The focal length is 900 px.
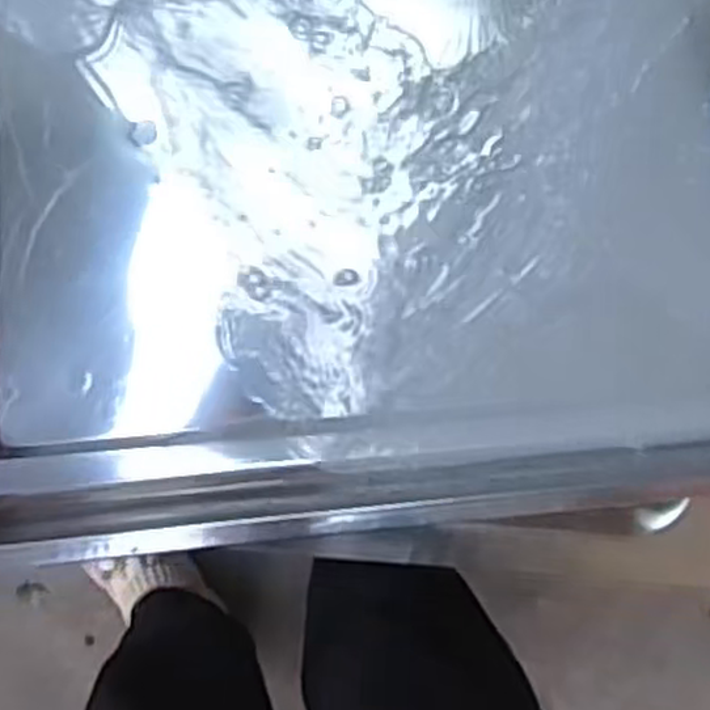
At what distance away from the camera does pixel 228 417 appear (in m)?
0.517

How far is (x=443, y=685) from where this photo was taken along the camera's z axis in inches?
32.18

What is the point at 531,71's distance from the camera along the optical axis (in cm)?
50.4

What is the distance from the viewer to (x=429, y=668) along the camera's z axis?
82.8 centimetres

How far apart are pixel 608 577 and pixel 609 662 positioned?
0.375 ft

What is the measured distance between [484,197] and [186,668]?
745 millimetres

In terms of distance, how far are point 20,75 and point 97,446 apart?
0.675ft

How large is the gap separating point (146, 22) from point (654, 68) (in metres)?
0.295

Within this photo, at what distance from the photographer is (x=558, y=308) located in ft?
1.707

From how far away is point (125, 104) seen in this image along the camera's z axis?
489 millimetres

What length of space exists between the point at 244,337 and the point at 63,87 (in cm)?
17.0

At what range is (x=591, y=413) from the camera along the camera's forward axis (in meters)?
0.522

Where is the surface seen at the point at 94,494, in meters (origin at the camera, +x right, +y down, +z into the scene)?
(-0.137, 0.070, 0.511)

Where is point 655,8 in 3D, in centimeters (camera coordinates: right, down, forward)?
(18.0, -20.7, 50.1)

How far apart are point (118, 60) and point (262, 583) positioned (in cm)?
94.1

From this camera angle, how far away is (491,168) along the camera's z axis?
1.674ft

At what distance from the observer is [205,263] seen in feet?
1.666

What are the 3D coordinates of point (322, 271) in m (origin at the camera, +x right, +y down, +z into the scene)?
(-0.017, -0.050, 0.513)
